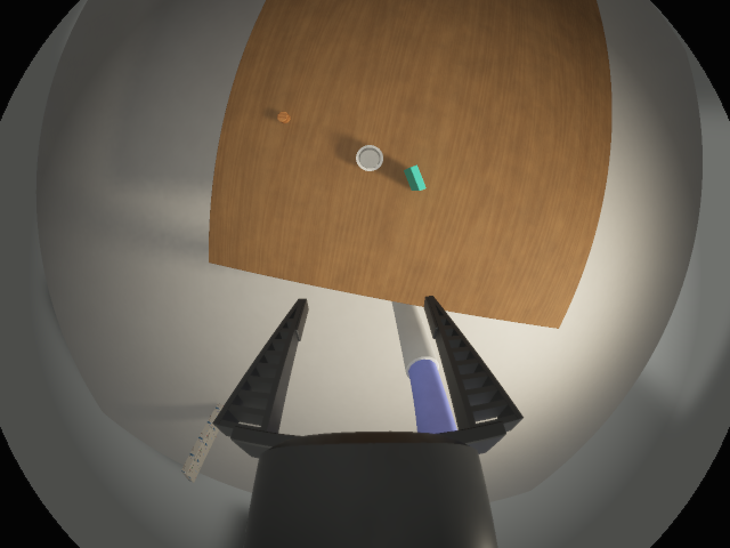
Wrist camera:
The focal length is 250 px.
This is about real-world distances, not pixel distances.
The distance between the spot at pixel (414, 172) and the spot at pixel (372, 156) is 10.6cm.
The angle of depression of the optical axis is 70 deg.
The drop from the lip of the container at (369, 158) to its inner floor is 1.8cm.
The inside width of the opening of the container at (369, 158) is 4.2cm.
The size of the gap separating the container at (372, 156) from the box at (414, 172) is 4.5cm.
